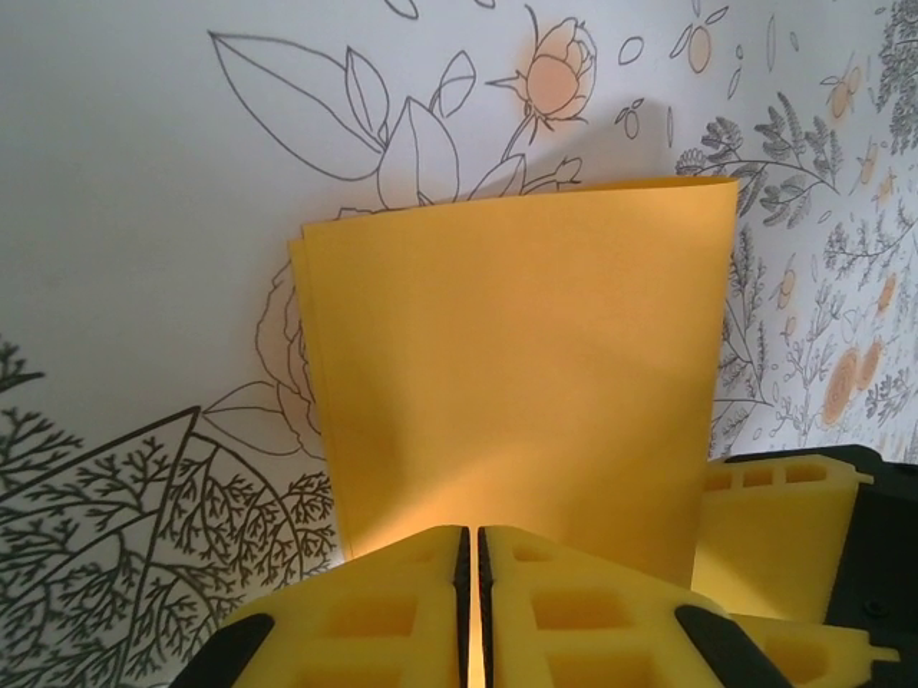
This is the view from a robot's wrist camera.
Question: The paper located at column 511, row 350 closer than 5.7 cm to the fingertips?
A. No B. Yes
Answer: B.

